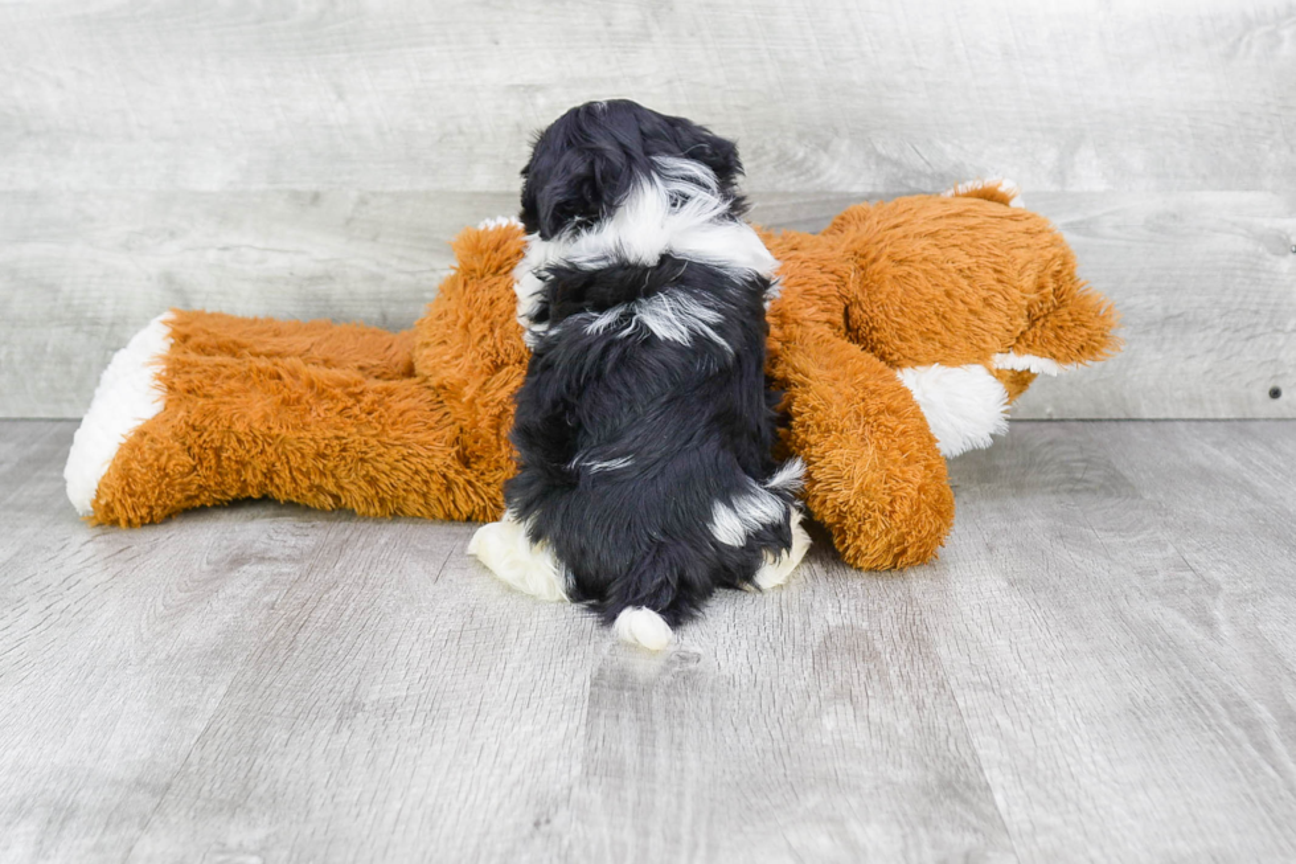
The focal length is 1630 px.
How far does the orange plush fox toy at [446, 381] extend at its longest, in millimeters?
Approximately 534 millimeters.

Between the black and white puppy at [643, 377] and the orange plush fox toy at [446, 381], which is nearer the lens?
The black and white puppy.

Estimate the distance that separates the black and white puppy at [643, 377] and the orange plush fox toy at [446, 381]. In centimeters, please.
Approximately 15.5 centimeters.

